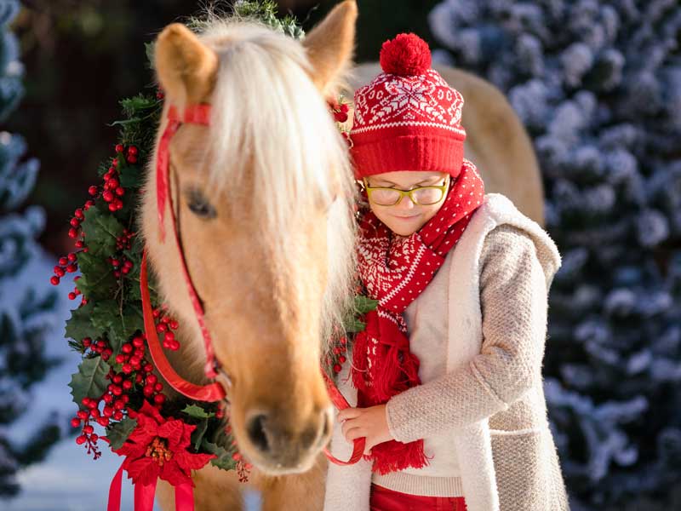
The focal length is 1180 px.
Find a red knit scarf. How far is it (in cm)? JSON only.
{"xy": [395, 293], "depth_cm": 193.4}
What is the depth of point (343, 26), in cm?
186.6
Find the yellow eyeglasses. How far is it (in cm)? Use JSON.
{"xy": [413, 194], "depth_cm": 188.8}
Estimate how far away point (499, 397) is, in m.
1.828
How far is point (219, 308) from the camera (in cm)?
168.6
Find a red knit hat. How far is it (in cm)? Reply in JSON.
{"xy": [408, 114], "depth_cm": 186.5}
